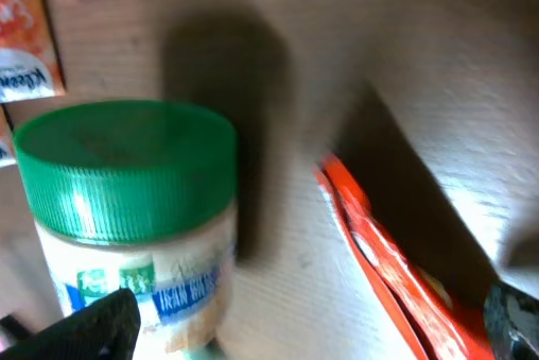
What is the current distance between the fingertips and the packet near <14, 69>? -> 187 mm
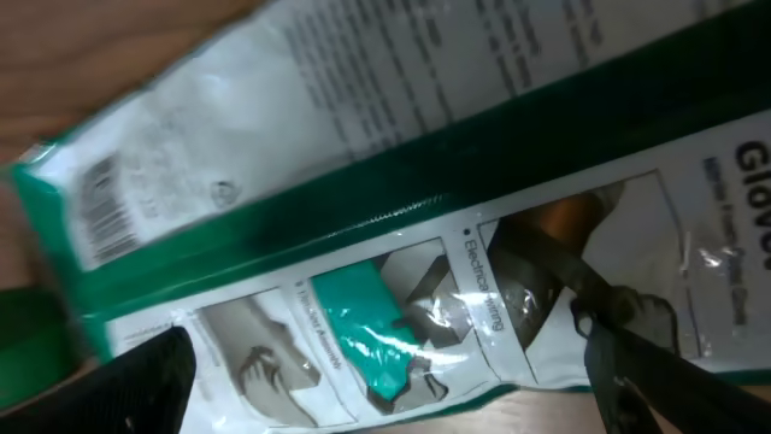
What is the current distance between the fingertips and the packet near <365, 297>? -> 18 mm
